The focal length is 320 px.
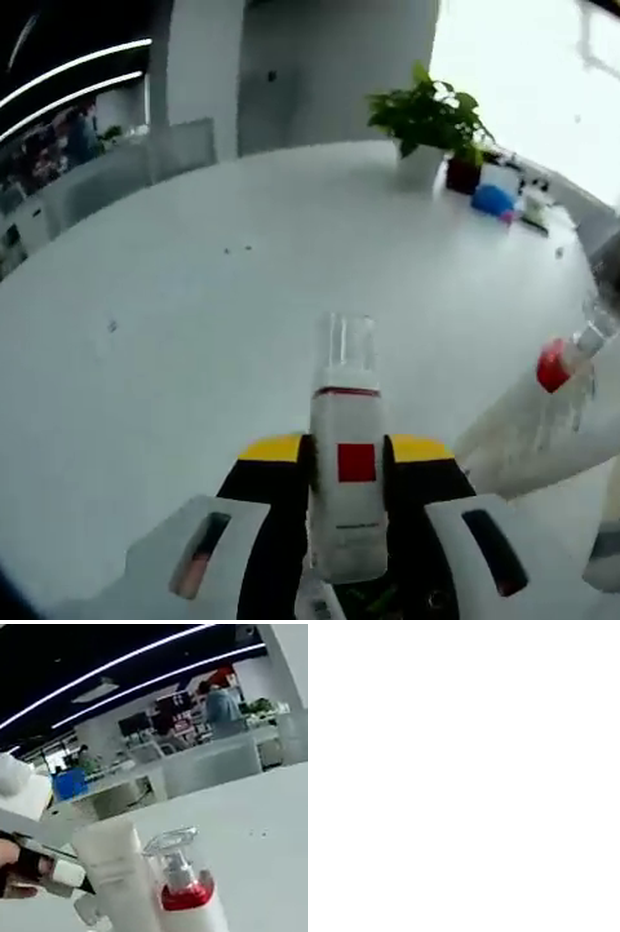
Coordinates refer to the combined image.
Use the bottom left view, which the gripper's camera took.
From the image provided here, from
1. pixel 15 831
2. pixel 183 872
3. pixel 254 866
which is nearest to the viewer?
pixel 183 872

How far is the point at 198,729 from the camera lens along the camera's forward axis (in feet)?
15.91

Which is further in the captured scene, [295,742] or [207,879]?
[295,742]

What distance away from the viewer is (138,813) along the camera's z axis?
46.30 inches

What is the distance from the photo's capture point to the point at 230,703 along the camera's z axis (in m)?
4.04

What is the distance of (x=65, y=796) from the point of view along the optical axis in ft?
9.90

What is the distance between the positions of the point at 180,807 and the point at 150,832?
0.673ft

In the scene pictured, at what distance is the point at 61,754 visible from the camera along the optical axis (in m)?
5.25

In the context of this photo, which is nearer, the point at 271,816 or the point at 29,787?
the point at 29,787

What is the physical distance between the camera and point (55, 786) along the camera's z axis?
302.7 centimetres

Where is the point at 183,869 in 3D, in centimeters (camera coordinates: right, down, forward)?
(2.1, 6.3, 21.4)

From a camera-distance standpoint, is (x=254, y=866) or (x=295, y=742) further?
(x=295, y=742)

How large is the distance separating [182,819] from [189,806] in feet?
0.41

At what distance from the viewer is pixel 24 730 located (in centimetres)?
521.7

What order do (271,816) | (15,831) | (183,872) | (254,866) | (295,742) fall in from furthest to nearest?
(295,742) → (271,816) → (254,866) → (15,831) → (183,872)

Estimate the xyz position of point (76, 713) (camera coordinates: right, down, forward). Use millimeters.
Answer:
(-1371, -1211, 5622)

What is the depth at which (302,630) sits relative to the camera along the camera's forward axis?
87.62 inches

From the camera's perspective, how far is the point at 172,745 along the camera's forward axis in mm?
4083

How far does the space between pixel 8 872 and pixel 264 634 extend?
293.0 centimetres

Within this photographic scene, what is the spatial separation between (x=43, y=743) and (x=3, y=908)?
4.90 m

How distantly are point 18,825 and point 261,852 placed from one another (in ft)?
1.31

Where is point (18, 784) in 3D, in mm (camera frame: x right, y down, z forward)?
(-125, 3, 278)

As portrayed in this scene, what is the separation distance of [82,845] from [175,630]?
476.9cm
